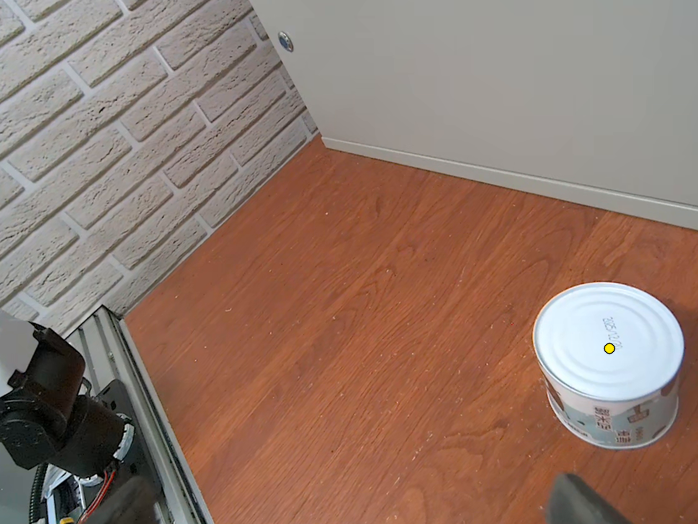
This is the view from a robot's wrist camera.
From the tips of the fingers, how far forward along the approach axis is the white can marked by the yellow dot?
13.0 cm.
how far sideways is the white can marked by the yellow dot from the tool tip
15.2 cm right.
